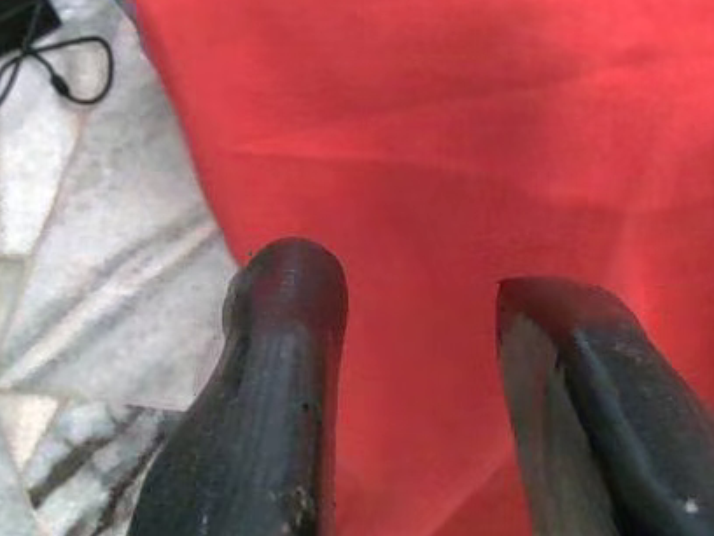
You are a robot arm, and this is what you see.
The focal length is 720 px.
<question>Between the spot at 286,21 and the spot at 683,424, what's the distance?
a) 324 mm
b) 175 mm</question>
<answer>b</answer>
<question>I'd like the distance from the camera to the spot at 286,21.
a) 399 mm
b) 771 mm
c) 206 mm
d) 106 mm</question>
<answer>c</answer>
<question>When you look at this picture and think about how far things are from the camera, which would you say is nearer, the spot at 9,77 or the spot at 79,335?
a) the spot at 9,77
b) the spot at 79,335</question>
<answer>b</answer>
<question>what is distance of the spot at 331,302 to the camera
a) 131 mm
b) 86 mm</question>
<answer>b</answer>
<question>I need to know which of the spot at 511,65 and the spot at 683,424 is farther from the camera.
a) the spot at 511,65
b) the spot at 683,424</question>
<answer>a</answer>
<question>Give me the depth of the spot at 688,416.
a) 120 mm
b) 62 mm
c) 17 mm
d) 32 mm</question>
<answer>b</answer>
